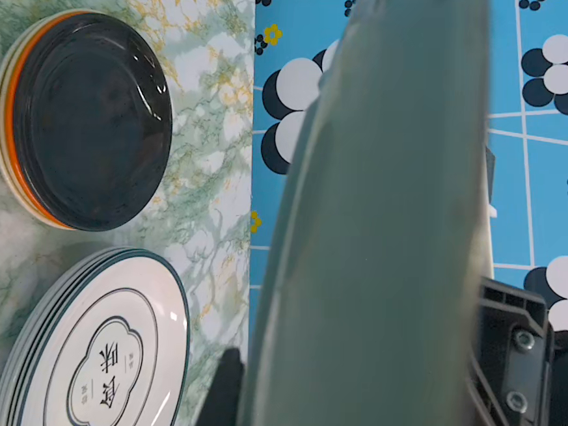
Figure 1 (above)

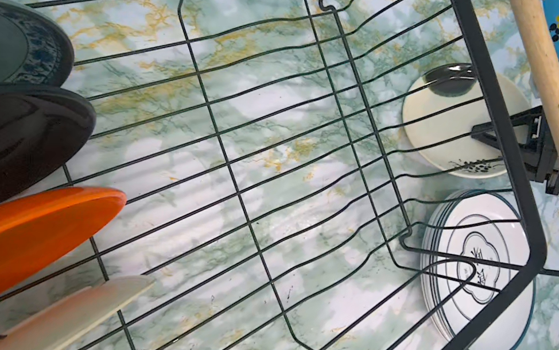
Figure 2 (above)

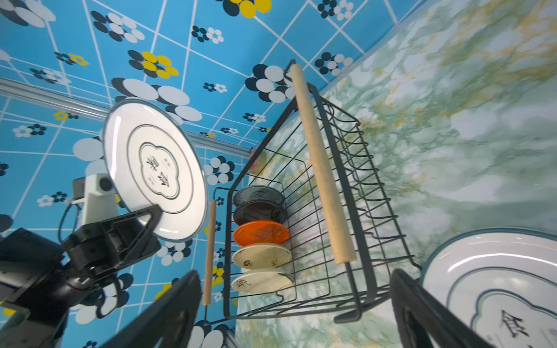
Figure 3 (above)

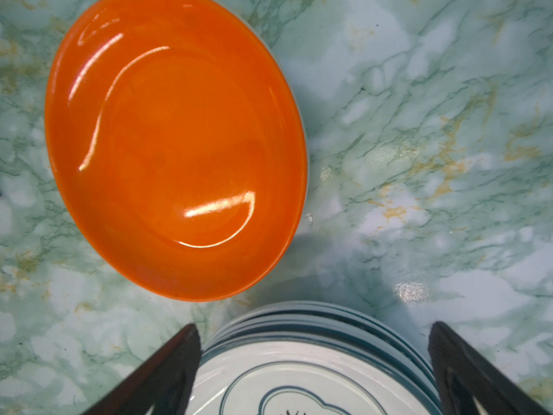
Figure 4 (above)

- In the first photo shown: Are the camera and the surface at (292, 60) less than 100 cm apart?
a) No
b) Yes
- b) Yes
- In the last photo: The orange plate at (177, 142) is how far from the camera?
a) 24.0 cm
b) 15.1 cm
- b) 15.1 cm
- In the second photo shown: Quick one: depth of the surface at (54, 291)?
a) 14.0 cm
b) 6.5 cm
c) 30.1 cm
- c) 30.1 cm
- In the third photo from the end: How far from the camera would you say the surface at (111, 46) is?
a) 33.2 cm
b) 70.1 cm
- a) 33.2 cm
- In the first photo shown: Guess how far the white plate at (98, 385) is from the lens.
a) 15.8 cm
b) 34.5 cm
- b) 34.5 cm
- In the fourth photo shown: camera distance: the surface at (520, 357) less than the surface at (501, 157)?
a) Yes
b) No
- b) No
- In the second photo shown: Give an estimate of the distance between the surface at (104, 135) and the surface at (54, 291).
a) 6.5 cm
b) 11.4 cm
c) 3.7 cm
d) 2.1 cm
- b) 11.4 cm
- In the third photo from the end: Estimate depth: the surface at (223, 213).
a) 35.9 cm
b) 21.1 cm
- a) 35.9 cm
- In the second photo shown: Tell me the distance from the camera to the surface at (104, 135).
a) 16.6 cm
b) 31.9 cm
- b) 31.9 cm
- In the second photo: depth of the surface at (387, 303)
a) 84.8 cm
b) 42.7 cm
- b) 42.7 cm
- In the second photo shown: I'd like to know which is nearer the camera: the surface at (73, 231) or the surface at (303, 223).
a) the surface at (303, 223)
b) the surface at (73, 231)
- b) the surface at (73, 231)
